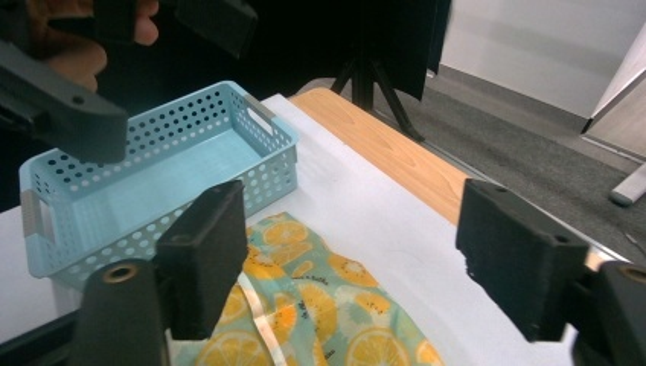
From this vantage point, how far off is the point at column 300, row 197?
(A) 96 cm (B) 44 cm
B
From the camera's point of view, is the point at column 637, row 241 or the point at column 468, row 127 farther away?
(A) the point at column 637, row 241 (B) the point at column 468, row 127
B
whether the point at column 331, row 180 is farther from the viewer than the point at column 396, row 60
(A) No (B) Yes
A
Depth reading at the point at column 575, row 293?
(A) 11 cm (B) 7 cm
B
Say the depth of the point at column 175, row 293.
(A) 2 cm (B) 7 cm (C) 4 cm
B
